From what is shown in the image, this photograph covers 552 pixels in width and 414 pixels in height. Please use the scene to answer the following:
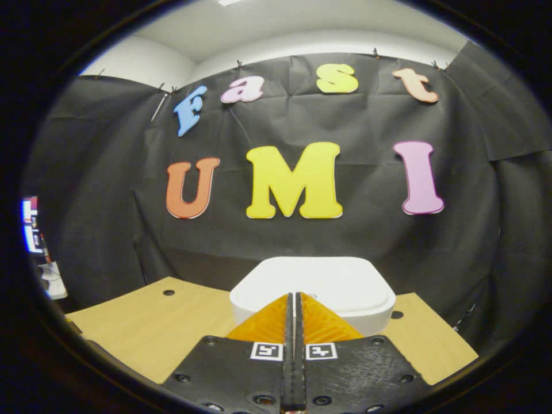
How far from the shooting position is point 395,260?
522mm

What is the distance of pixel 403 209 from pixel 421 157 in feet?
0.751

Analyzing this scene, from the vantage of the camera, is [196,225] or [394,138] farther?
[196,225]

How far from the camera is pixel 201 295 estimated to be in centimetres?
64.5

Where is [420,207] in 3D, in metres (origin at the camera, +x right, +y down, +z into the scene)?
(0.479, -0.002, 0.476)

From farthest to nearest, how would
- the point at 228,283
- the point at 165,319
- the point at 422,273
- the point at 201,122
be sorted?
the point at 201,122
the point at 228,283
the point at 422,273
the point at 165,319

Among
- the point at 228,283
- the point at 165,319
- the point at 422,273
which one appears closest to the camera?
the point at 165,319

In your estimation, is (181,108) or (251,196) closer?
(251,196)

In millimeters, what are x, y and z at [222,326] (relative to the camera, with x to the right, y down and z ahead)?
(-181, 416, 437)

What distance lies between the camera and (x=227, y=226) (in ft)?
2.325

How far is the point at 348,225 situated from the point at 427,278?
0.428 meters

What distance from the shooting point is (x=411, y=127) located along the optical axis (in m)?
0.497

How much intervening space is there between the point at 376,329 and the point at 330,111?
776 mm

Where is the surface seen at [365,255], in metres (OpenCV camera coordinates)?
(0.303, 0.189, 0.554)

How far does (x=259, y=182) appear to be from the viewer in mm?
684

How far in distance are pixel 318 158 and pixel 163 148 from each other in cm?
84.2

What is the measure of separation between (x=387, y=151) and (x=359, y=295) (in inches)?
23.28

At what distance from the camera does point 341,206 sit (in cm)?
59.5

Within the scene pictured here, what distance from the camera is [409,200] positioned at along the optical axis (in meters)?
0.496

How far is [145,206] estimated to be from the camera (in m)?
0.812

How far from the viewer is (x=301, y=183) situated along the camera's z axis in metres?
0.638

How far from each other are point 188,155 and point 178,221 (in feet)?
1.179
